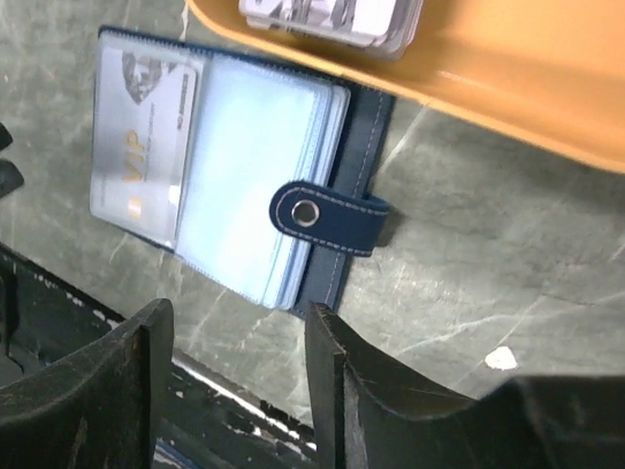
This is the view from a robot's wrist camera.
Question: What is the remaining forward travel for the fingers to reach the tray at (585,65)? Reply in plain English.
Answer: To be level with the tray at (585,65), the gripper must still advance 2.2 inches.

Question: What is the distance that the fingertips are from the near-edge card holder at (318,229)? Reply in plain English.
Answer: The near-edge card holder at (318,229) is located 2.0 inches from the end effector's fingertips.

Question: Would the gripper have to move left or right to meet the tray at (585,65)? Reply in plain English.
Answer: In this image, the tray at (585,65) sits on the gripper's right.

